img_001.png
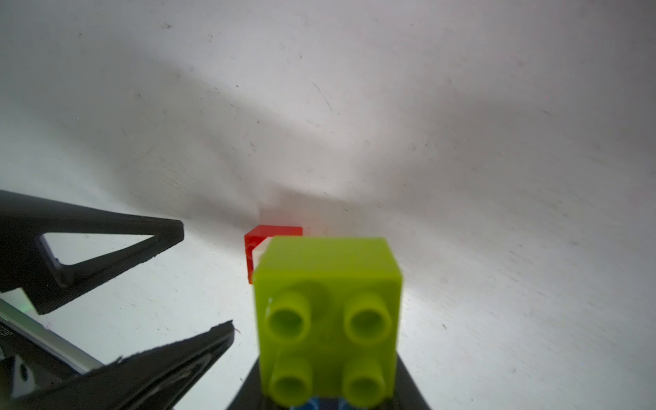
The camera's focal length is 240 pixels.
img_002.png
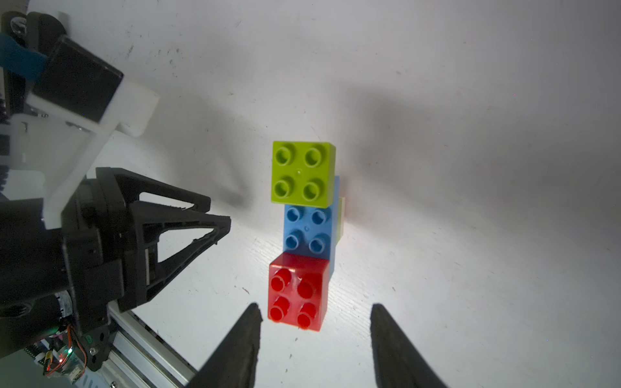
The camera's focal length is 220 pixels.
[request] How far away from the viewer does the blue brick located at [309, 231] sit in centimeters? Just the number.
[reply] 12.4
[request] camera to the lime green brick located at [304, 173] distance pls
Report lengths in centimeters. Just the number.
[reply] 10.7
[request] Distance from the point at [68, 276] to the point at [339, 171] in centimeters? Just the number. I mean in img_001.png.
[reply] 13.9
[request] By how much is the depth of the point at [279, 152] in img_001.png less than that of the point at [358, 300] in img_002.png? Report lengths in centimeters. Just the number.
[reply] 6.1
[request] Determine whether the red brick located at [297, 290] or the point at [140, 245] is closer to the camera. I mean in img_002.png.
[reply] red brick located at [297, 290]
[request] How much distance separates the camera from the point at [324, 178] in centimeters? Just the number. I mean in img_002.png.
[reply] 10.5
